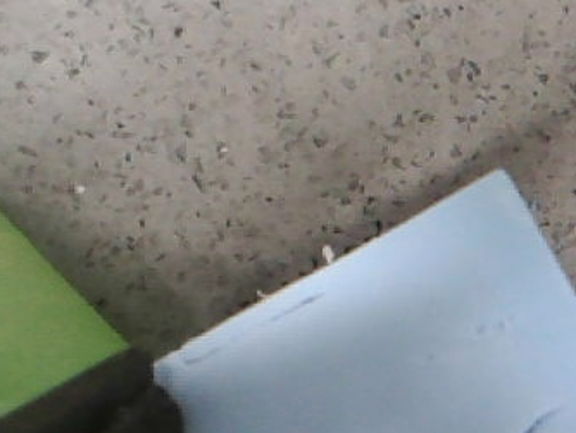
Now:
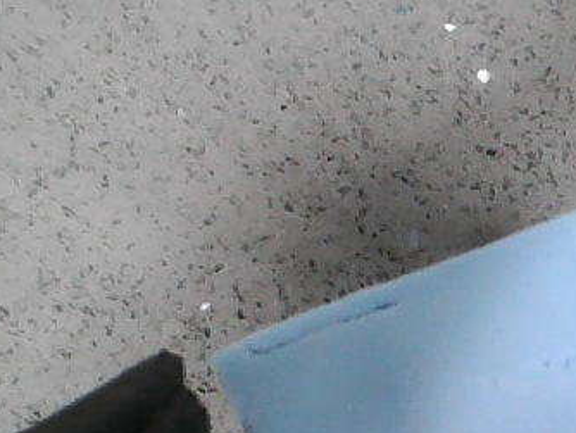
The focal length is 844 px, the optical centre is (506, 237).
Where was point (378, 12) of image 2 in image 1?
out of view
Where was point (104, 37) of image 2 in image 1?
out of view
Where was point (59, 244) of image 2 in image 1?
out of view
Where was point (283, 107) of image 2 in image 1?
out of view
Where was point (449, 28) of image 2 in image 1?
out of view
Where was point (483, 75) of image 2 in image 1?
out of view
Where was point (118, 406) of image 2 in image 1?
on the gripper
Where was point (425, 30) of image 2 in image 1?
out of view
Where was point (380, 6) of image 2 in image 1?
out of view
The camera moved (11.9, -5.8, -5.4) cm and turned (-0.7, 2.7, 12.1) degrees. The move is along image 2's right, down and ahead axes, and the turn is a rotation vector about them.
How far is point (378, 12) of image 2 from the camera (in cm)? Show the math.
Match in image 1: out of view, so can't triangulate
Depth ≈ 25.2 cm
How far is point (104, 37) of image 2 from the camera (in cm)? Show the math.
Match in image 1: out of view, so can't triangulate
Depth ≈ 25.0 cm
